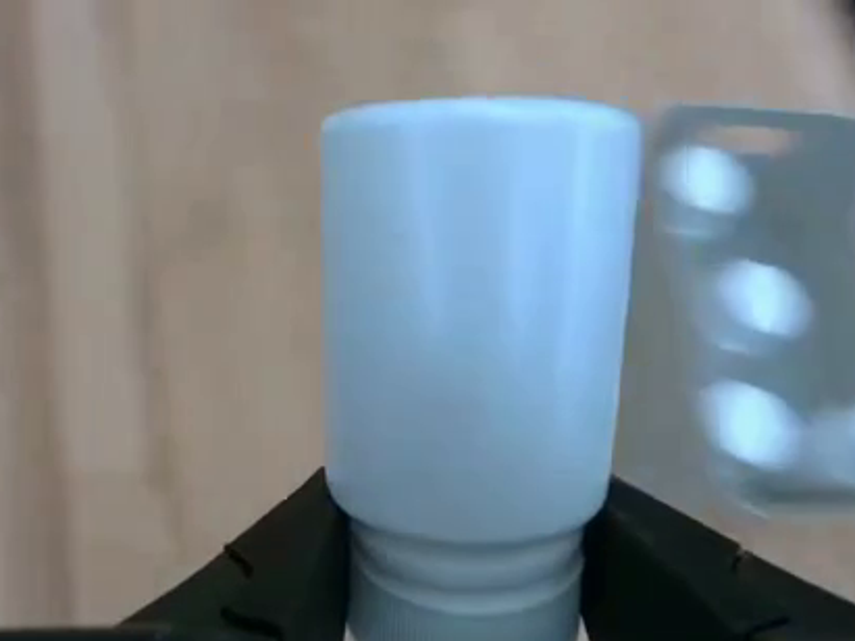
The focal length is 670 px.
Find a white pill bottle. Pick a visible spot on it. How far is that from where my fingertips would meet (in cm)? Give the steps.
Where the fingertips would meet: at (455, 491), depth: about 10.9 cm
White pill bottle: at (477, 186), depth: about 6.8 cm
Ahead = object depth - fingertip depth = 6.8 - 10.9 = -4.1 cm
Right of the fingertips: about -0.2 cm
Down from the fingertips: about -3.8 cm
Distance = sqrt(ahead^2 + right^2 + down^2) = sqrt((-4.1)^2 + (-0.2)^2 + (-3.8)^2) = 5.6 cm
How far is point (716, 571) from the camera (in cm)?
6.8
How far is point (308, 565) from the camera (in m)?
0.071
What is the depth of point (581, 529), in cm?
8.8
